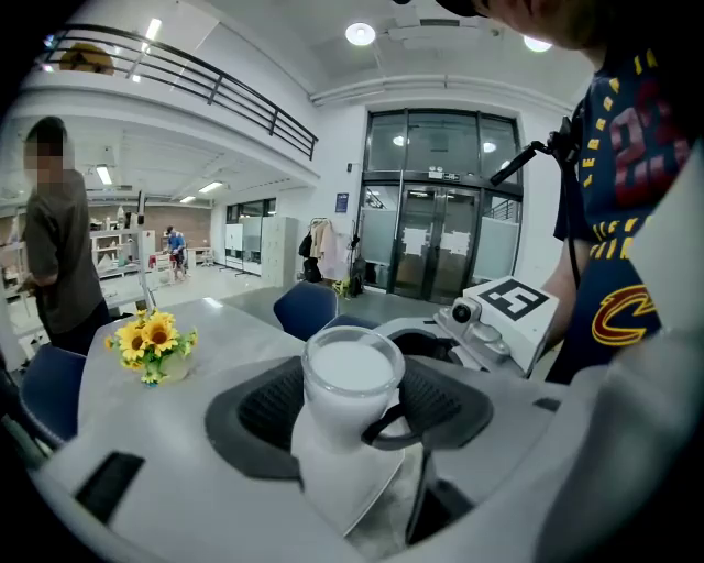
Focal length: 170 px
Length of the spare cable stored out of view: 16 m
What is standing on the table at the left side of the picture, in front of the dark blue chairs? A small pot of flowers
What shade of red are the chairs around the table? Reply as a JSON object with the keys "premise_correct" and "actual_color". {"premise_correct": false, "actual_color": "dark blue"}
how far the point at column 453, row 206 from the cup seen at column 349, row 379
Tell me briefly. My estimate is 387 cm.
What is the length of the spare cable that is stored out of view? The spare cable is 16 m long.
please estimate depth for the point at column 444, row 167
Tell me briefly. Somewhere near 284 cm.
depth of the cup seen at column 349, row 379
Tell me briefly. The camera is 8 cm from the cup seen at column 349, row 379.
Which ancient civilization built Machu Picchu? The Inca
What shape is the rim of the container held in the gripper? The rim is round.
